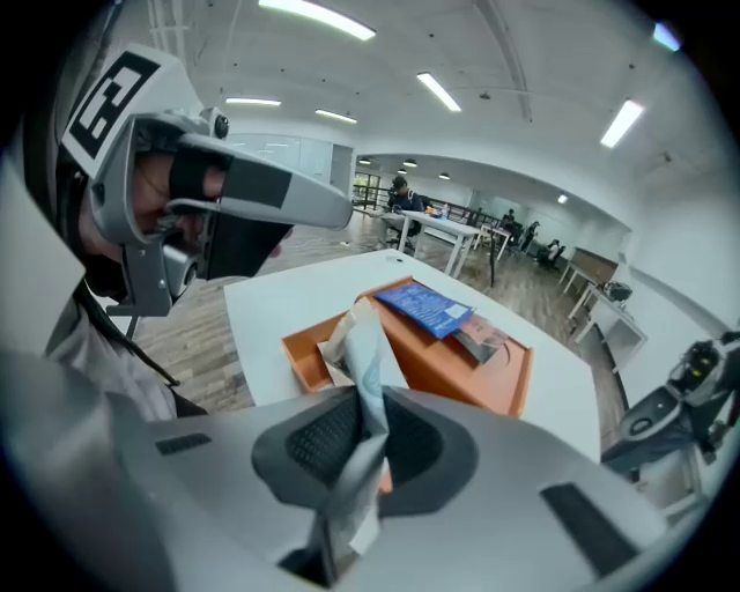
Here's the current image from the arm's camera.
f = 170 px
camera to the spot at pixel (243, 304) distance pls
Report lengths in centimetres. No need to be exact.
30 centimetres
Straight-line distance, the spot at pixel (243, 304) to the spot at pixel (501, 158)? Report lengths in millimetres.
4868 millimetres
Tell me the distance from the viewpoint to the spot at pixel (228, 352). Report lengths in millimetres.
968 millimetres
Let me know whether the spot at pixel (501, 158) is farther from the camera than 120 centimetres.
yes
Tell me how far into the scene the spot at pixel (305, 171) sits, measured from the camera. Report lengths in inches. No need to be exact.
174 inches
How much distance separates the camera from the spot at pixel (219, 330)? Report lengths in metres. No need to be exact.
1.09 metres
